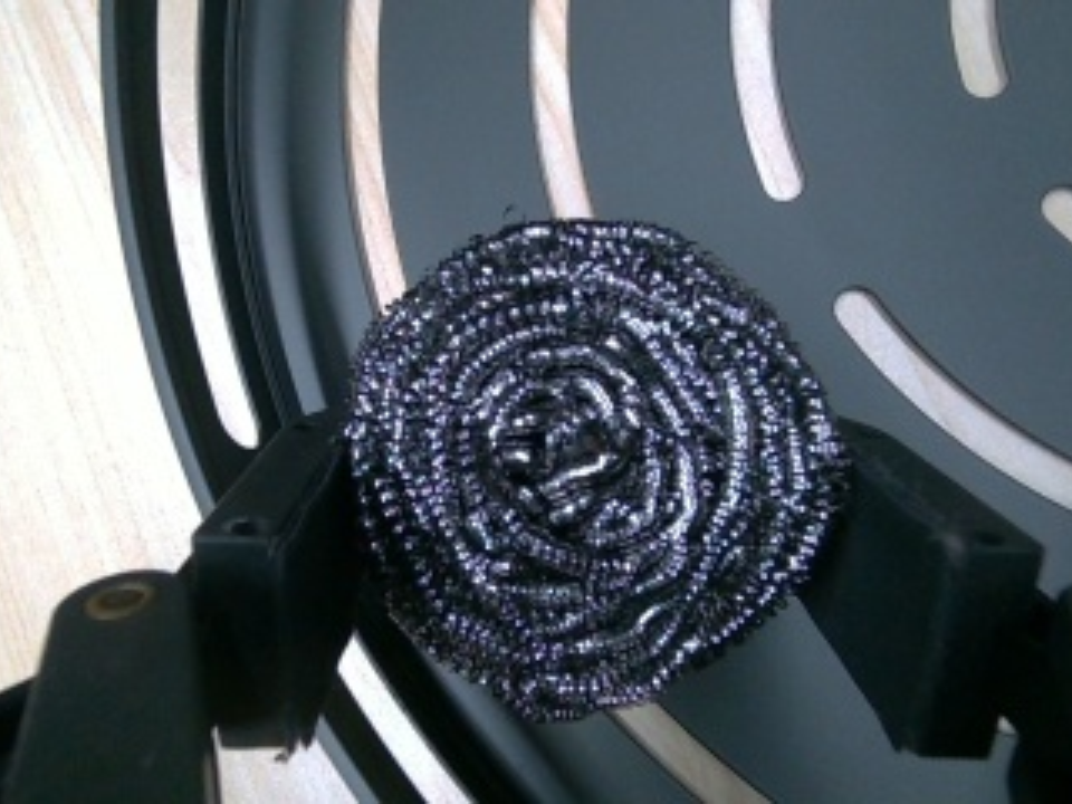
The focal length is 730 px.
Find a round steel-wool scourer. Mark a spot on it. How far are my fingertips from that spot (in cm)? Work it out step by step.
Where the fingertips would meet: at (562, 444), depth ≈ 11.2 cm
Round steel-wool scourer: at (597, 440), depth ≈ 6.6 cm
Forward = object depth − fingertip depth = 6.6 − 11.2 = -4.6 cm
Right of the fingertips ≈ 0.0 cm
Down from the fingertips ≈ -0.3 cm
Distance = √(forward² + right² + down²) = √((-4.6)² + 0.0² + (-0.3)²) = 4.6 cm
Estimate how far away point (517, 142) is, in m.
0.15
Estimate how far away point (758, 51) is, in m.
0.14
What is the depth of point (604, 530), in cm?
6.5
